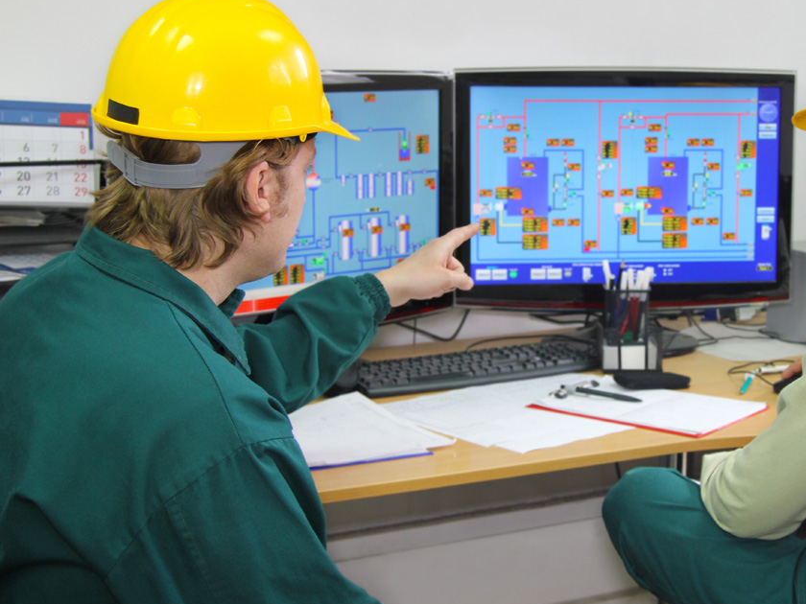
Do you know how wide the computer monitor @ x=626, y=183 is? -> My estimate is 54cm.
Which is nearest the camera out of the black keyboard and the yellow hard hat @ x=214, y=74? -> The yellow hard hat, I think.
